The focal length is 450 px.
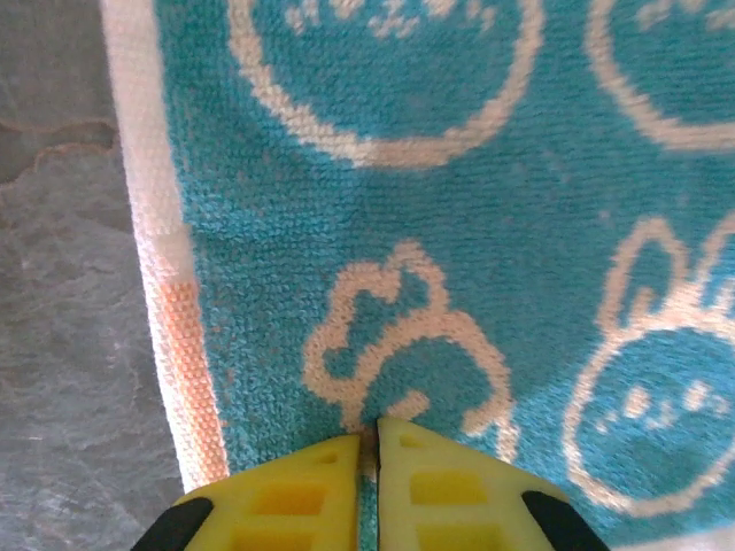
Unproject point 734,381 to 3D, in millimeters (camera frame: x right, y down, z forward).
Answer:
(83, 23, 99)

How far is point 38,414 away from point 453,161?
0.297 ft

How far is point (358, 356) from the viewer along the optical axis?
8.7 centimetres

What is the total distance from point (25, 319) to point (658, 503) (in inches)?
5.45

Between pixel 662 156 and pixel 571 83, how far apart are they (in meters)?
0.024

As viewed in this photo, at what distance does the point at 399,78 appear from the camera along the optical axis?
0.077 meters

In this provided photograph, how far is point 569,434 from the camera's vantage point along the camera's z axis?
0.320ft

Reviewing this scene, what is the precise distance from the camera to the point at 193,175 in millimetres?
75

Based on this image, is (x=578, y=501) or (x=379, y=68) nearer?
(x=379, y=68)

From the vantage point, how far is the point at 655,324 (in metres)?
0.094

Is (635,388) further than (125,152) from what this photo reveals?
Yes

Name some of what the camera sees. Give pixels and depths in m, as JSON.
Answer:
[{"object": "towel", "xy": [459, 230], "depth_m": 0.084}]

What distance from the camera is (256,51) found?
7.3 cm

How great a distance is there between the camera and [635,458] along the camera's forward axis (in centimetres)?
10.0

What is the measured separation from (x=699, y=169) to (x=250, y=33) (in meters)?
0.087

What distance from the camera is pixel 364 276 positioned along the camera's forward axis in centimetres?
8.4

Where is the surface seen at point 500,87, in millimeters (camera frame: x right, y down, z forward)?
(24, -33, 79)
